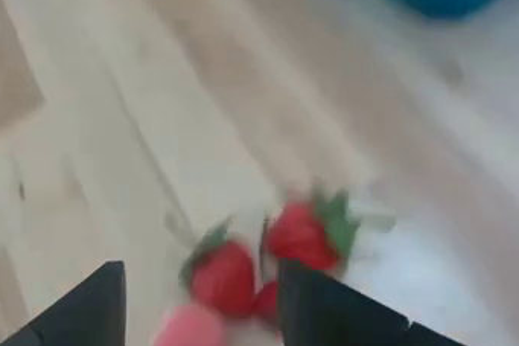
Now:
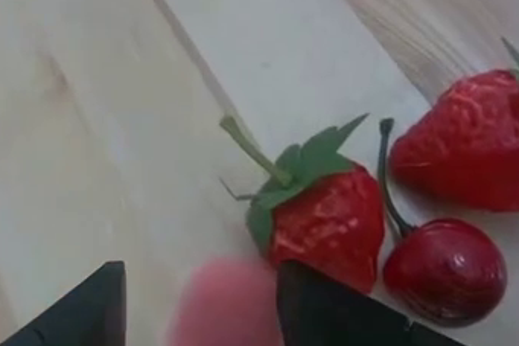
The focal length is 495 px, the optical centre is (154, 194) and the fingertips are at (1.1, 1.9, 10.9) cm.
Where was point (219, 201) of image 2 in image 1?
[165, 265]
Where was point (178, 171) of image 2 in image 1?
[143, 245]
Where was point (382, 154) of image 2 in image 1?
[261, 238]
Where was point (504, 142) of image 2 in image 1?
[301, 236]
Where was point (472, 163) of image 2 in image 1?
[290, 246]
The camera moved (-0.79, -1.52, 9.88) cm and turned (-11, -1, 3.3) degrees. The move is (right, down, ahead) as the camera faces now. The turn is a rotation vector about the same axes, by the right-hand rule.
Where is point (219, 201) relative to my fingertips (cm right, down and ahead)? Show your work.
Same point in image 1: (165, 265)
Lens distortion: small
With the camera's turn undone = (165, 265) rotated by (11, 1, -3.3) degrees = (175, 169)
Shift in x = 175 − 219 = -44 px
Pixels from centre = 175 − 154 = 21 px
Depth = (focal length × move right − pixels from centre × move ahead) ÷ shift = (495 × (-0.79) − 21 × 9.88) ÷ (-44) = (-391.05 − 207.48) ÷ (-44) = -598.53 ÷ (-44) = 13.6 cm
Right of the camera = (x − centre x) × depth ÷ focal length = (219 − 154) × 13.6 ÷ 495 = 1.8 cm
Down from the camera = (y − centre y) × depth ÷ focal length = (201 − 194) × 13.6 ÷ 495 = 0.2 cm
From the fingertips = (right, down, depth) − fingertips = (1.8, 0.2, 13.6) − (1.1, 1.9, 10.9) = (0.7, -1.7, 2.7) cm
Would closing now pinch that exact spot? no
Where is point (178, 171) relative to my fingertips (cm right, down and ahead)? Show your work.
Same point in image 1: (143, 245)
Lens distortion: small
With the camera's turn undone = (143, 245) rotated by (11, 1, -3.3) degrees = (152, 150)
Shift in x = 152 − 178 = -26 px
Pixels from centre = 152 − 154 = -2 px
Depth = (focal length × move right − pixels from centre × move ahead) ÷ shift = (495 × (-0.79) − (-2) × 9.88) ÷ (-26) = (-391.05 − (-19.76)) ÷ (-26) = -371.29 ÷ (-26) = 14.3 cm
Right of the camera = (x − centre x) × depth ÷ focal length = (178 − 154) × 14.3 ÷ 495 = 0.7 cm
Down from the camera = (y − centre y) × depth ÷ focal length = (171 − 194) × 14.3 ÷ 495 = -0.7 cm
From the fingertips = (right, down, depth) − fingertips = (0.7, -0.7, 14.3) − (1.1, 1.9, 10.9) = (-0.4, -2.6, 3.4) cm
Would closing now pinch that exact spot? no
